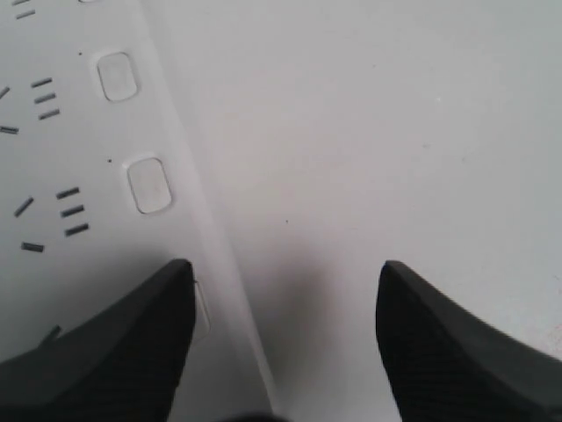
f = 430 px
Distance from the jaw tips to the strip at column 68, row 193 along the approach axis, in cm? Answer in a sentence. The strip at column 68, row 193 lies ahead of the gripper tips, along the gripper axis, by 3.0 centimetres.
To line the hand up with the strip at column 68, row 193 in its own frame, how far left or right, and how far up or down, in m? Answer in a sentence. The in-plane displacement from the gripper axis to the strip at column 68, row 193 amounts to 0.068 metres left and 0.025 metres up.
